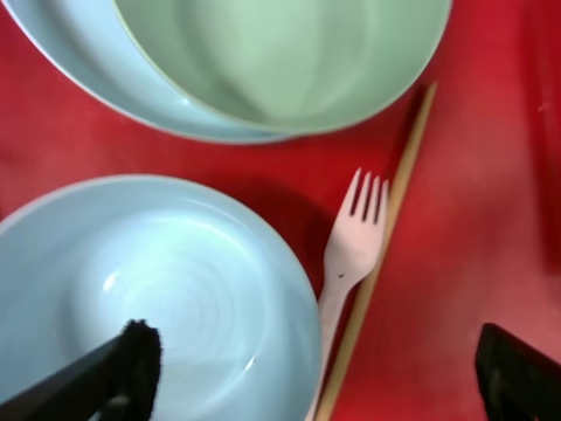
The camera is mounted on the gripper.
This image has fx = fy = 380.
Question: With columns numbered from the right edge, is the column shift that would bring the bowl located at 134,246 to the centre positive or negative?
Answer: Negative.

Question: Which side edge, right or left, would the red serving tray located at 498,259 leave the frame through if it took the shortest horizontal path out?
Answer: Right.

